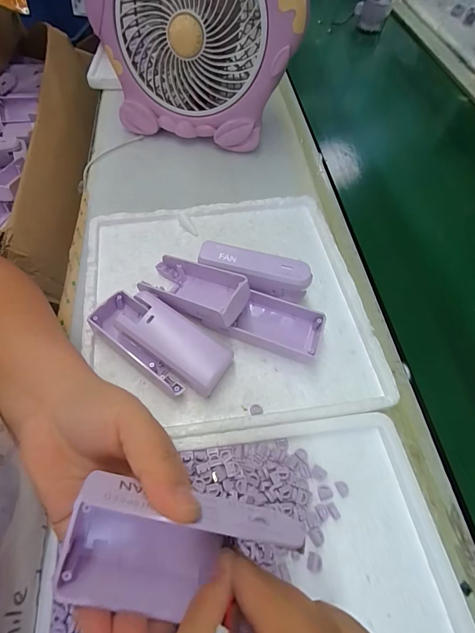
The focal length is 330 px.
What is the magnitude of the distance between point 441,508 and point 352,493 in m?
0.077

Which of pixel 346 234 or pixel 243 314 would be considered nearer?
pixel 243 314

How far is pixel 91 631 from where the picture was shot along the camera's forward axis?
0.469ft

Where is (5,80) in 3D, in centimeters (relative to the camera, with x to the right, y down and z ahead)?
(-44.6, -45.5, 54.7)

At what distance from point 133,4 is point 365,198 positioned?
7.096 feet

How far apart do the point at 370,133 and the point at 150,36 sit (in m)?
1.822

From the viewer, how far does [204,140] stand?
1.508ft

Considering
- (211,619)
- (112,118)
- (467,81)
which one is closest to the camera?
(211,619)

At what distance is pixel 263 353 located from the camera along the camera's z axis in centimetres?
32.4

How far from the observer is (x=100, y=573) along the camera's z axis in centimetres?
16.4

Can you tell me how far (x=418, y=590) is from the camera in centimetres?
26.1

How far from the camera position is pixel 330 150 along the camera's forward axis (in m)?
2.047

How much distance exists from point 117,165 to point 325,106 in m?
1.619

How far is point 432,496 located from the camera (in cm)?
30.6

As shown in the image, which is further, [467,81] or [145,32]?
[467,81]

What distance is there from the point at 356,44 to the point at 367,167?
4.624 ft

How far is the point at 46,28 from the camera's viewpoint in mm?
581

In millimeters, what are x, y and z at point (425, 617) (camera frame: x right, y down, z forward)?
(117, 191, 254)

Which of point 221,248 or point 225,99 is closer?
point 221,248

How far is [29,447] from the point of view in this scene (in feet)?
0.594

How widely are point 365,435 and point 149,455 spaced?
0.663ft

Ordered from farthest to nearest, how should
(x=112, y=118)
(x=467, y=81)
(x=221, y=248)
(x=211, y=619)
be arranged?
(x=467, y=81) → (x=112, y=118) → (x=221, y=248) → (x=211, y=619)

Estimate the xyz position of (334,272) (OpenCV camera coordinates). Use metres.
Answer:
(0.099, -0.051, 0.368)
